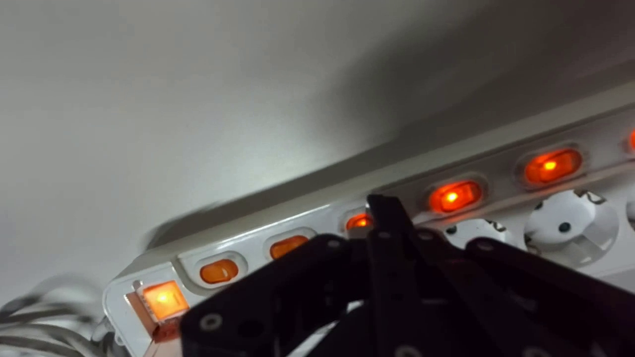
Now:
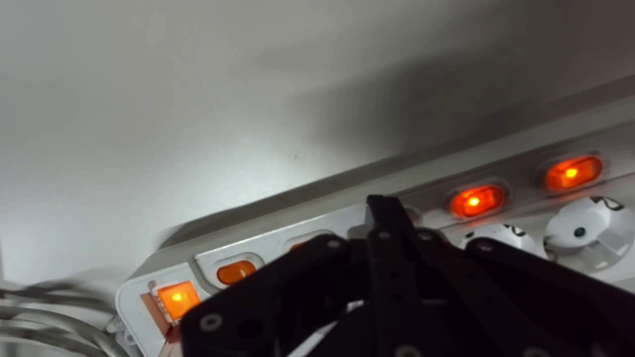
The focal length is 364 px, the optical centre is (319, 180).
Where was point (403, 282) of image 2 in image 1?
on the gripper
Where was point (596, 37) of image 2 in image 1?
out of view
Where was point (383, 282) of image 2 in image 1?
on the gripper
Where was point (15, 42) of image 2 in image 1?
out of view
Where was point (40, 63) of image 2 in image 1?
out of view
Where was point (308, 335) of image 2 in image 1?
on the gripper
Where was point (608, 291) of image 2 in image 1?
on the gripper
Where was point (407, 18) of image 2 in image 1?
out of view
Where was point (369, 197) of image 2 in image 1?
on the gripper
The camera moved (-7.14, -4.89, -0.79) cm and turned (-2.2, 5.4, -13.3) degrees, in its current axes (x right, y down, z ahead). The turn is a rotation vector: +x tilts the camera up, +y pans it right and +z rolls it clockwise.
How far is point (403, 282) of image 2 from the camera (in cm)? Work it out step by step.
Same point in image 1: it moves with the camera, so can't triangulate
Depth ~ 9.4 cm
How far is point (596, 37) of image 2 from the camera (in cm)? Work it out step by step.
Same point in image 1: out of view, so can't triangulate
Depth ~ 17.7 cm
